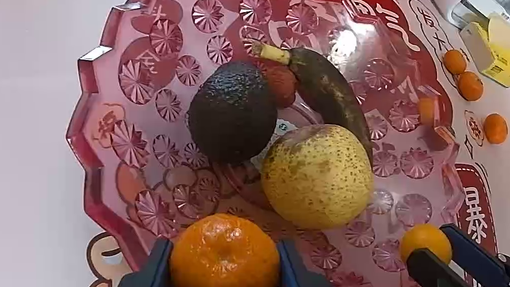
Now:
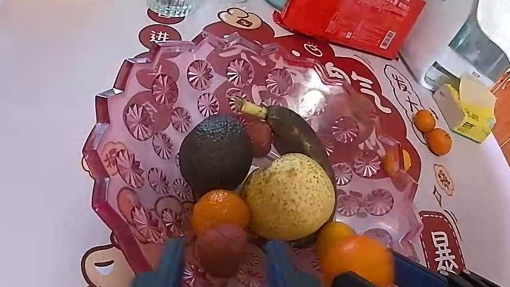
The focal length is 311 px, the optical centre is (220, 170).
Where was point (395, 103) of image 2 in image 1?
[423, 39]
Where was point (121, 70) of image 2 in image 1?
[109, 21]
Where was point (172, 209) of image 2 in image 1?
[185, 183]
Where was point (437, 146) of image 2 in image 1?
[468, 91]
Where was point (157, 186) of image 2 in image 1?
[164, 157]
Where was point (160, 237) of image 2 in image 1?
[171, 226]
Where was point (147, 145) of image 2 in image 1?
[148, 108]
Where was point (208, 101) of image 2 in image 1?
[219, 45]
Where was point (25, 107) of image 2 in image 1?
[8, 75]
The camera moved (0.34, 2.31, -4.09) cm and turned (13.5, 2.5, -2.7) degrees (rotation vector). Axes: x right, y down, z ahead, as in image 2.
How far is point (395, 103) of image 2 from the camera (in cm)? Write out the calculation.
Match in image 1: (423, 39)
Lens distortion: too large to triangulate
Estimated depth ≈ 46.1 cm
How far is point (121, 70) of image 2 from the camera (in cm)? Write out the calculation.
Match in image 1: (109, 21)
Lens distortion: too large to triangulate
Estimated depth ≈ 22.0 cm
